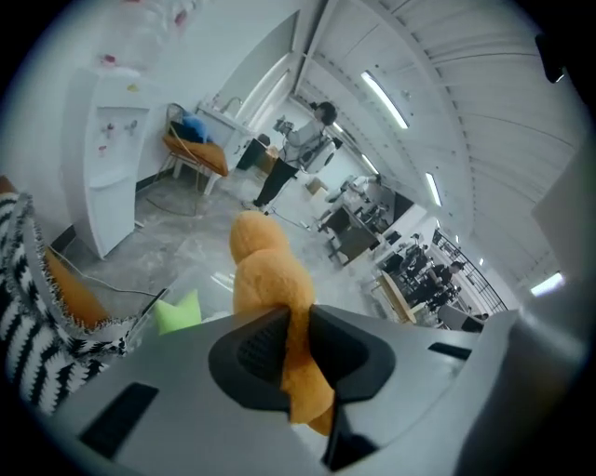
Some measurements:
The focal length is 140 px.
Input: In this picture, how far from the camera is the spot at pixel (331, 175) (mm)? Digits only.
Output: 5493
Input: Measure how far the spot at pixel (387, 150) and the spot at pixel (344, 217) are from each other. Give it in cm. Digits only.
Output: 320.2
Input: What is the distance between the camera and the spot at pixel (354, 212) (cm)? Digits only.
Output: 244.0
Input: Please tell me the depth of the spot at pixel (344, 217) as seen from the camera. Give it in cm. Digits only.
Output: 271.9
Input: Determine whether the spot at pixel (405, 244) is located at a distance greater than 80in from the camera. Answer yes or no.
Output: yes
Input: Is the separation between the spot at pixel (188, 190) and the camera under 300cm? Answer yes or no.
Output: yes
